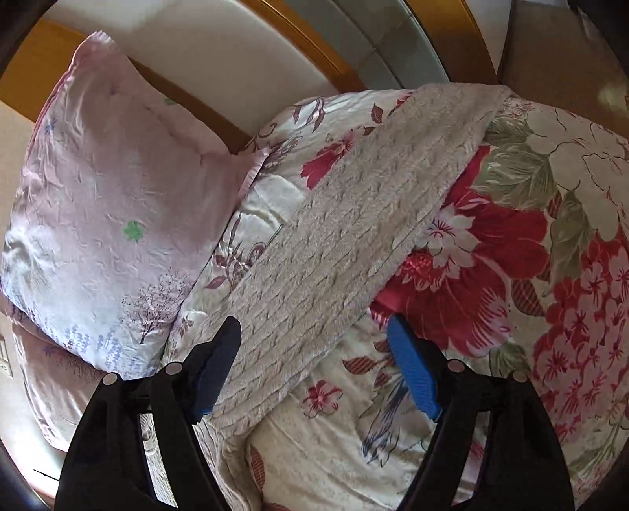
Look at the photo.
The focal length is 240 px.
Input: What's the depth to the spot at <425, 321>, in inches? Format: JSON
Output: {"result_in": 4.2}
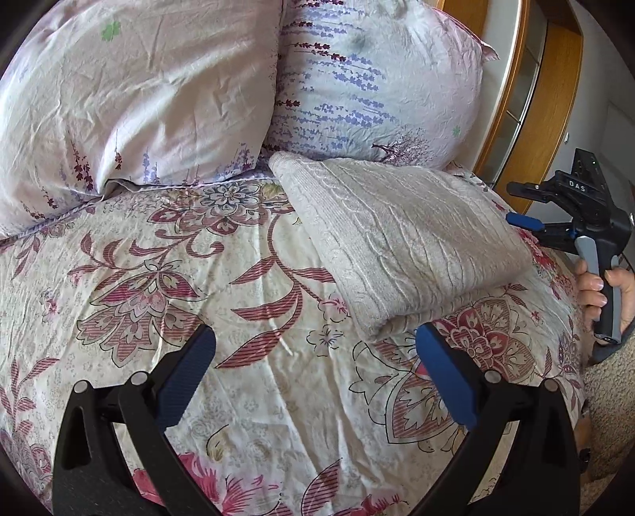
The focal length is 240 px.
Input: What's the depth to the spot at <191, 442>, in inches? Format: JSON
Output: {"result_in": 3.3}
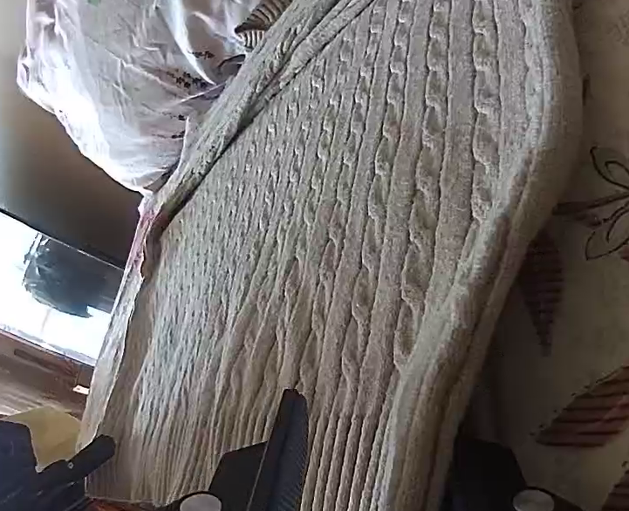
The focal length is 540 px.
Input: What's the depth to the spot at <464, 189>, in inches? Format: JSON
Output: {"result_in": 5.5}
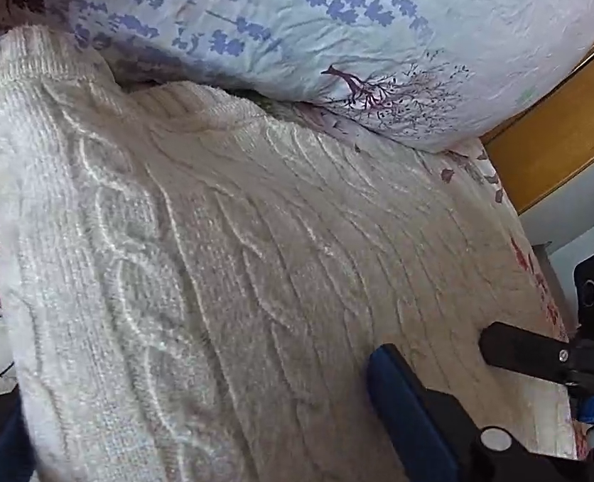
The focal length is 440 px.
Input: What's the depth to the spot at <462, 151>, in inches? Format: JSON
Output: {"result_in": 18.6}
